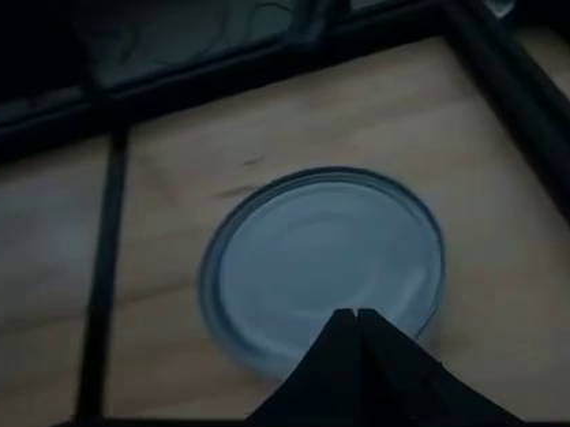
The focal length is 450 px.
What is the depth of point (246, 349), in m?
0.13
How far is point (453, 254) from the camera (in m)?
0.17
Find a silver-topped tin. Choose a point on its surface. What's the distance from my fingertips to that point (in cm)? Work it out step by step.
Where the fingertips would meet: pixel (355, 323), depth ~ 10.9 cm
Silver-topped tin: pixel (323, 266), depth ~ 14.4 cm
Forward = object depth - fingertip depth = 14.4 - 10.9 = 3.5 cm
Right of the fingertips ~ -0.7 cm
Down from the fingertips ~ -1.2 cm
Distance = sqrt(forward**2 + right**2 + down**2) = sqrt(3.5**2 + (-0.7)**2 + (-1.2)**2) = 3.8 cm
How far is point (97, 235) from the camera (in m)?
0.23
